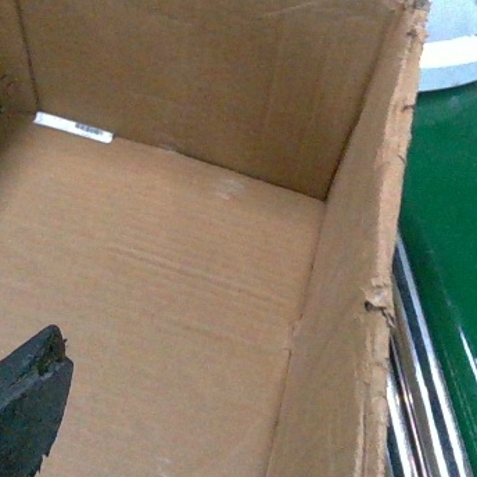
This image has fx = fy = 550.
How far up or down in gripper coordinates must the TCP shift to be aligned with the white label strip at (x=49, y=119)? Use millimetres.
down: 94 mm
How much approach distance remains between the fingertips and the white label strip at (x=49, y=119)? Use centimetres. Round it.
~38 cm
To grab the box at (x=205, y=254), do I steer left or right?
left
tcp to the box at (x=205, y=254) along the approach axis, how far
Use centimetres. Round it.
~27 cm
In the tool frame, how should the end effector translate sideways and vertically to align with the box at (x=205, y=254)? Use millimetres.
left: 46 mm, then down: 161 mm
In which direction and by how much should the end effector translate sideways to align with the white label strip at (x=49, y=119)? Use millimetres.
left: 188 mm
